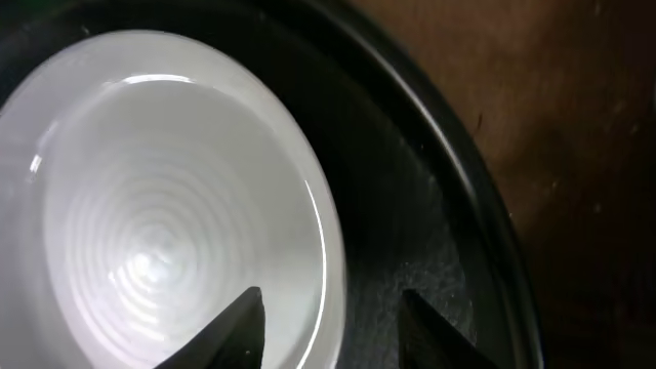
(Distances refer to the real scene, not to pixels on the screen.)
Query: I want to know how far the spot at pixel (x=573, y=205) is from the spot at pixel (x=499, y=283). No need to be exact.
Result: 4 cm
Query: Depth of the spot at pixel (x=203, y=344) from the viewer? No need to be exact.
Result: 6 cm
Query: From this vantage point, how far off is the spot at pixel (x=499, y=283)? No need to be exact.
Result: 10 cm
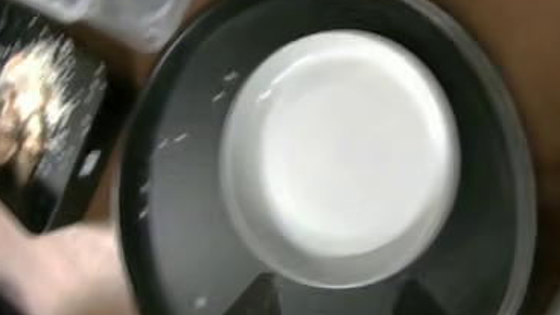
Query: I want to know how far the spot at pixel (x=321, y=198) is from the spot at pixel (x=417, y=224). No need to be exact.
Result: 8 cm
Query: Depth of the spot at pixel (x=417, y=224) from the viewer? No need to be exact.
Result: 34 cm
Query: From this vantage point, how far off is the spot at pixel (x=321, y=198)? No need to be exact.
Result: 39 cm
